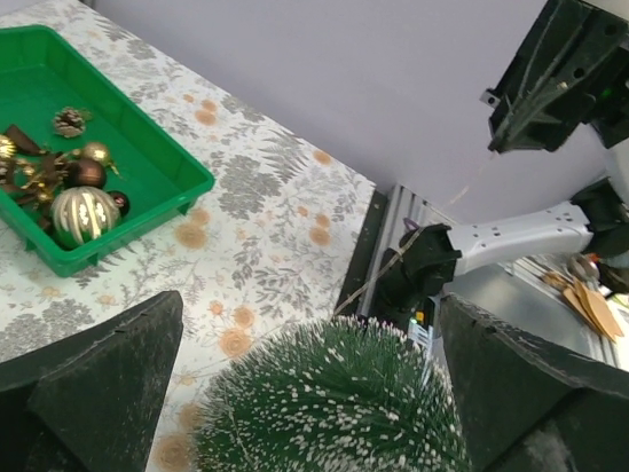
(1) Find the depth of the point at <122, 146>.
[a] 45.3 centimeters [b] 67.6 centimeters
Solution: [b]
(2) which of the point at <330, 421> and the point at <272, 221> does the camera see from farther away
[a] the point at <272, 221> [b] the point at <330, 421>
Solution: [a]
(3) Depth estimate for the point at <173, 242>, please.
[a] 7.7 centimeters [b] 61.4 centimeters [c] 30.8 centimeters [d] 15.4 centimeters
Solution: [b]
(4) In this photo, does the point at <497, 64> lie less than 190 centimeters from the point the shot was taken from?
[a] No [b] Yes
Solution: [b]
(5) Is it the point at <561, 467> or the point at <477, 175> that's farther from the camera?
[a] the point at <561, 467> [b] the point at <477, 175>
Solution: [b]
